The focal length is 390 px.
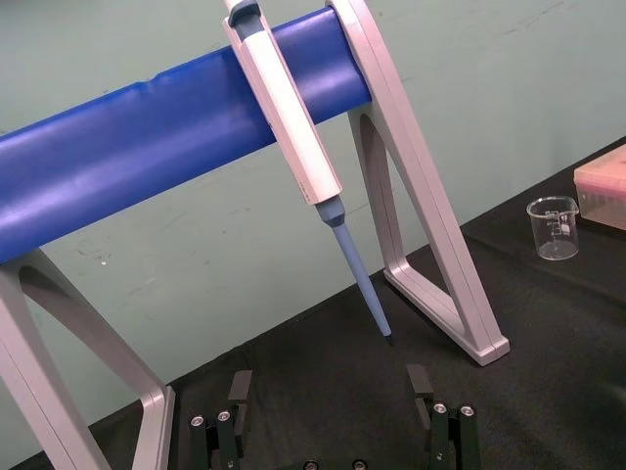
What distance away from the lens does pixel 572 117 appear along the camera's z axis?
0.79 m

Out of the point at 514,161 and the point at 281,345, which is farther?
the point at 514,161

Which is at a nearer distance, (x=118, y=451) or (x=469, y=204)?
(x=118, y=451)

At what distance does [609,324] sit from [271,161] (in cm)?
49.9

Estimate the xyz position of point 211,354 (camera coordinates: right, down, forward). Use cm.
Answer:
(-18.8, 21.5, 69.6)

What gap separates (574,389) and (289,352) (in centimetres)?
22.8

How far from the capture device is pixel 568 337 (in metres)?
0.26

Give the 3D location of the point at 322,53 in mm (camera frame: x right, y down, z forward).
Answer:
(4, -119, 252)

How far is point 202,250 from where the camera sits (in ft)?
2.12

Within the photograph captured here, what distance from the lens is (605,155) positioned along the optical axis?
34.0 centimetres

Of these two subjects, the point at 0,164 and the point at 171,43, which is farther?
the point at 171,43

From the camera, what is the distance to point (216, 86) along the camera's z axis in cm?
25.2

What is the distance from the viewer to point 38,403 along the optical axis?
243 mm

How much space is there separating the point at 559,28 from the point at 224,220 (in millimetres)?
708

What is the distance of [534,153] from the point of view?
78.6cm

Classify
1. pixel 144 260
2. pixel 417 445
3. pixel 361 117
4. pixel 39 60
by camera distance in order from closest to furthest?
pixel 417 445 → pixel 361 117 → pixel 39 60 → pixel 144 260

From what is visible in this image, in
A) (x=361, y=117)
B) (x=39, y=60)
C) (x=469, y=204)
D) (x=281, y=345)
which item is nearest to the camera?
(x=361, y=117)

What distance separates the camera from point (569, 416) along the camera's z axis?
213mm

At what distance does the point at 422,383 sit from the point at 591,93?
882 millimetres

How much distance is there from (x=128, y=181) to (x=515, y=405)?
0.907 ft

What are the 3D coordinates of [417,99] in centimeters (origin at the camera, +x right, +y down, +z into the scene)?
(17.6, -23.8, 67.7)

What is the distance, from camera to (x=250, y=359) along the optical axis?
387 millimetres

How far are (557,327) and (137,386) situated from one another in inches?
13.99
